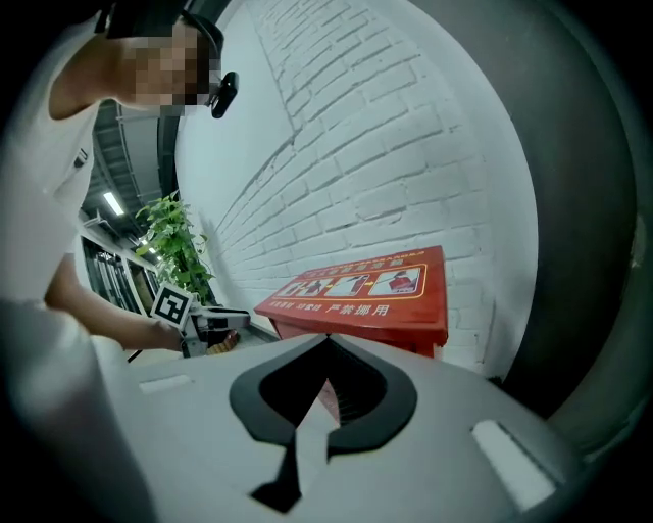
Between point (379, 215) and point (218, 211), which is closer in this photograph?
point (379, 215)

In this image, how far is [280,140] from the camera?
40.8cm

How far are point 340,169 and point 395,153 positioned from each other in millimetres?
133

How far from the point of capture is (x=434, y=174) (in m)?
0.233

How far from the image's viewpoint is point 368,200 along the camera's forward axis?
331mm

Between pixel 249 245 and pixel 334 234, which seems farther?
pixel 249 245

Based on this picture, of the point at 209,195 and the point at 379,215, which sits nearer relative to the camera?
the point at 379,215

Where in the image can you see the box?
(362,290)

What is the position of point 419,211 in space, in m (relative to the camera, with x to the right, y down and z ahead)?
(0.185, -0.096, 0.275)

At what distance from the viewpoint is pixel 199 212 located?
1.276 meters

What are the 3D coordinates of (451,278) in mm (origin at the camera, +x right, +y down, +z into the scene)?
(264, 40, 276)

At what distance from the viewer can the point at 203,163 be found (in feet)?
2.849

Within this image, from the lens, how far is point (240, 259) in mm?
915

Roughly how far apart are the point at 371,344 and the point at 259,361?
0.218 feet

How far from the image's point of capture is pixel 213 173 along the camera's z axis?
785 mm

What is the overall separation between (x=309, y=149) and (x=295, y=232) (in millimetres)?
261

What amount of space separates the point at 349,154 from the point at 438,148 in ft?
0.619

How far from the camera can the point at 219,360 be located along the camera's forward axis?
0.203ft
